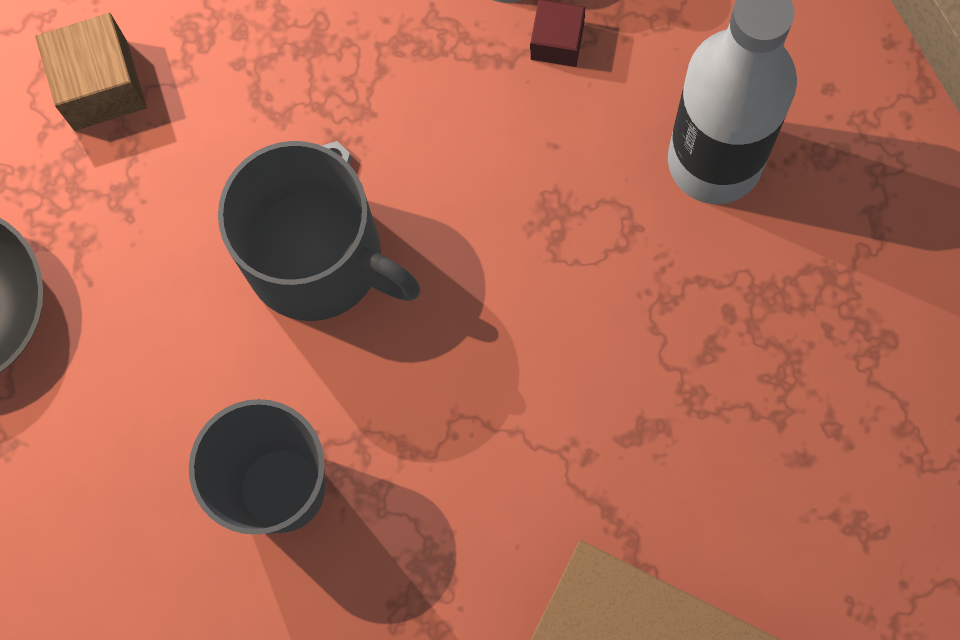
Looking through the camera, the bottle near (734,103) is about 92.7 cm away.
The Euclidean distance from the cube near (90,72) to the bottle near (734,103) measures 39.7 cm.
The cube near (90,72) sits 106.0 cm from the camera.
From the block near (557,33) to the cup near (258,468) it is 32.3 cm.
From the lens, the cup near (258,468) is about 104.7 cm away.
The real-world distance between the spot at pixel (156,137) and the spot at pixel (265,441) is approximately 21.5 cm.
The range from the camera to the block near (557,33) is 107.6 cm.
